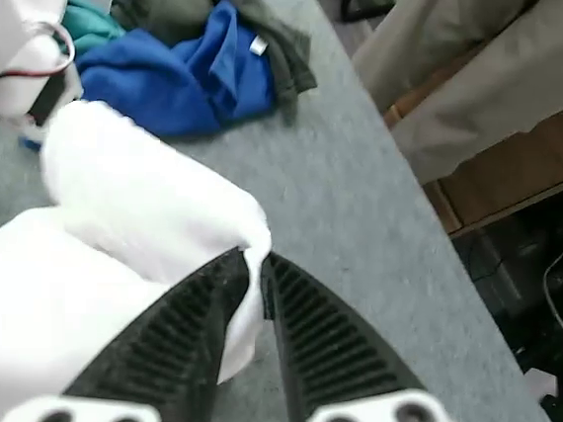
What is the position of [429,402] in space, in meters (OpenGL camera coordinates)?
(0.025, -0.032, -0.077)

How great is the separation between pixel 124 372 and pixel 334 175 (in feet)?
1.412

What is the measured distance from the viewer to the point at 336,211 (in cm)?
48.4

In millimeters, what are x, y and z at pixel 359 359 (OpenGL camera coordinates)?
(16, -30, -93)

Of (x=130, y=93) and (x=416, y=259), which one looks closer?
(x=130, y=93)

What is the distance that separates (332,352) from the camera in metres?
0.095

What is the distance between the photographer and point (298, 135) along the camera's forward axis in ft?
1.651

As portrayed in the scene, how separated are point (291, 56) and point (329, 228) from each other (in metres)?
0.180

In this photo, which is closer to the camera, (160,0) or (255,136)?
(160,0)

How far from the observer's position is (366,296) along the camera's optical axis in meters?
0.457

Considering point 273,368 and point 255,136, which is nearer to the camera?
point 273,368

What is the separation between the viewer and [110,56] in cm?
35.8

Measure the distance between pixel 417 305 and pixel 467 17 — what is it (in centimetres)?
46.3

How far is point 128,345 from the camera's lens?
0.093 meters

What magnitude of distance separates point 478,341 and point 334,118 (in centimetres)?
29.6

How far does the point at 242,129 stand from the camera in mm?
473

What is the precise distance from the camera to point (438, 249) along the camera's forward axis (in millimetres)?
522

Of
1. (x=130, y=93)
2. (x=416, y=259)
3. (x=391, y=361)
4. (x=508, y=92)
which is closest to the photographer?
(x=391, y=361)

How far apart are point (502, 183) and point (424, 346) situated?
741 millimetres

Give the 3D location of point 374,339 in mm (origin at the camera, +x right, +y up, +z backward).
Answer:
(20, -28, -97)

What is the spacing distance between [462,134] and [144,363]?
777mm

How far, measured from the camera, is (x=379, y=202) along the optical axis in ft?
1.686

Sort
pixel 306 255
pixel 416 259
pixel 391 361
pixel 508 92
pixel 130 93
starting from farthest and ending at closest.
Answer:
pixel 508 92 > pixel 416 259 > pixel 306 255 > pixel 130 93 > pixel 391 361
